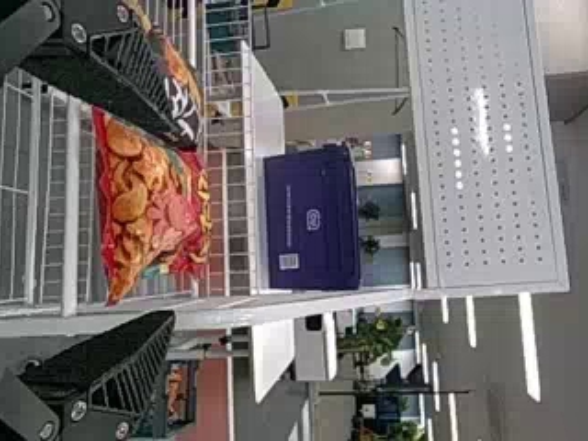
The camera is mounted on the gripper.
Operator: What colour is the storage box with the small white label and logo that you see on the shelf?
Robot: The box is dark purplish-blue.
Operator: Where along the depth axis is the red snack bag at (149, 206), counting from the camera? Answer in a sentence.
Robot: The red snack bag at (149, 206) appears at a camera distance of 0.38 meters.
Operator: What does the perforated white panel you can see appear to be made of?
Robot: It looks like it is made of painted metal.
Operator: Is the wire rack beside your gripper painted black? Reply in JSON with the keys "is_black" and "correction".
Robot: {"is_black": false, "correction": "The wire rack is white, not black."}
